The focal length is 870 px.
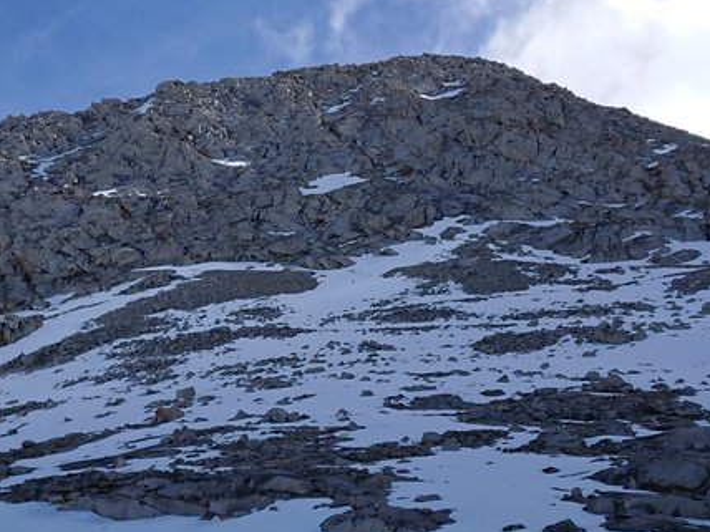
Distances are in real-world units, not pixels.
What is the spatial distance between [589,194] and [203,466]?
155 feet

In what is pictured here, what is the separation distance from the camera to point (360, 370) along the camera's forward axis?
105ft

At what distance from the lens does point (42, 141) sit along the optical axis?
72232 millimetres

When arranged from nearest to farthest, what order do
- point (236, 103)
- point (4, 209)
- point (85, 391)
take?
point (85, 391) → point (4, 209) → point (236, 103)

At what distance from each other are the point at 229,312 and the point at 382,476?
27.4 meters

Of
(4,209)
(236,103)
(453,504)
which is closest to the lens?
(453,504)

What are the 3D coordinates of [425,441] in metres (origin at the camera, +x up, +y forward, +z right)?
(-4.38, 21.61, 1.73)

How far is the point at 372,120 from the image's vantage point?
72192mm

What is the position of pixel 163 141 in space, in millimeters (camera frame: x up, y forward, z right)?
(9693, 68710, -15104)

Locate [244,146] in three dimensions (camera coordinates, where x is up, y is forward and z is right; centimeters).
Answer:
(944, 7024, -889)

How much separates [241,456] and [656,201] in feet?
153

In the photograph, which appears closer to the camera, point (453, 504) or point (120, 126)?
point (453, 504)

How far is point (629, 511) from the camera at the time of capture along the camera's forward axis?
14.7 m

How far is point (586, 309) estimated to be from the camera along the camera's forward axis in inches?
1566

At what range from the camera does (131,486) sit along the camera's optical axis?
62.3 feet

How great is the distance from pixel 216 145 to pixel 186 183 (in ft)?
20.8

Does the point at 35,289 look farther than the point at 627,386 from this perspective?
Yes

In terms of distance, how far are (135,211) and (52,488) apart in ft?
142

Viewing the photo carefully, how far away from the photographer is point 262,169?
2649 inches

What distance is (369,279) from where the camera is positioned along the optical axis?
167 feet

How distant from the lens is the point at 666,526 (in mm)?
13905

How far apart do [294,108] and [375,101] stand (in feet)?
22.3
